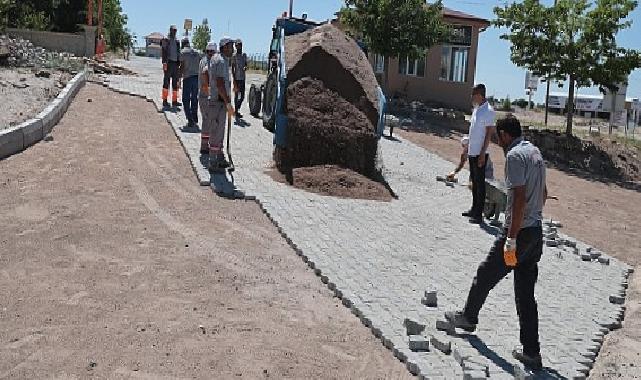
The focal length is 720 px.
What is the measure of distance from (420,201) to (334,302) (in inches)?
193

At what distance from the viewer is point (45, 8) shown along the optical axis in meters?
36.3

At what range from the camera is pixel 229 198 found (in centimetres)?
918

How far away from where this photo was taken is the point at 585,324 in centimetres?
635

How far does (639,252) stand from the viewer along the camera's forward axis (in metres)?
10.3

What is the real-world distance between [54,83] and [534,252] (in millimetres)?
14439

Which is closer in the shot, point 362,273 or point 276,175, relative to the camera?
point 362,273

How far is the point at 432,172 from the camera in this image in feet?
45.3

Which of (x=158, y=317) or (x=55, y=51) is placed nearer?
(x=158, y=317)

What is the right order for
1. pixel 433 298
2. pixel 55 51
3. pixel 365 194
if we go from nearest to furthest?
pixel 433 298 < pixel 365 194 < pixel 55 51

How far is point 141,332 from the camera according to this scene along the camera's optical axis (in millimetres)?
5074

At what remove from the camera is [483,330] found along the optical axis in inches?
230

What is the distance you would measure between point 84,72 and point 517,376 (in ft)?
56.7

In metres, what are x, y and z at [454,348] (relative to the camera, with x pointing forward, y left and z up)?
(5.26, -0.98, -1.16)

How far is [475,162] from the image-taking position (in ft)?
30.6

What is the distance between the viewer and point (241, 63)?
1600cm

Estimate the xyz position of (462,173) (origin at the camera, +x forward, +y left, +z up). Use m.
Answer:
(14.28, -2.82, 0.33)

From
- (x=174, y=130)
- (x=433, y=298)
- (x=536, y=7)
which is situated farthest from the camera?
(x=536, y=7)

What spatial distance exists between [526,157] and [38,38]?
97.9ft

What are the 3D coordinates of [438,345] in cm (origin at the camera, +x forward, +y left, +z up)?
(524, -86, -113)

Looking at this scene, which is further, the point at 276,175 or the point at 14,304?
the point at 276,175

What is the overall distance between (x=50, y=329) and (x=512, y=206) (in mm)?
3347

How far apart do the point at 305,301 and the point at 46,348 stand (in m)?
2.15
